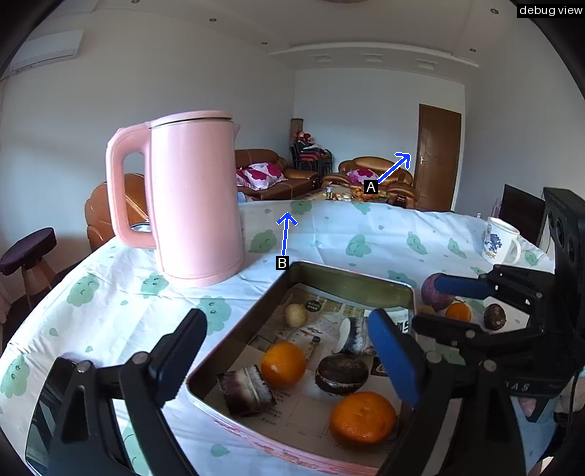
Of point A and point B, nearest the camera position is point B.
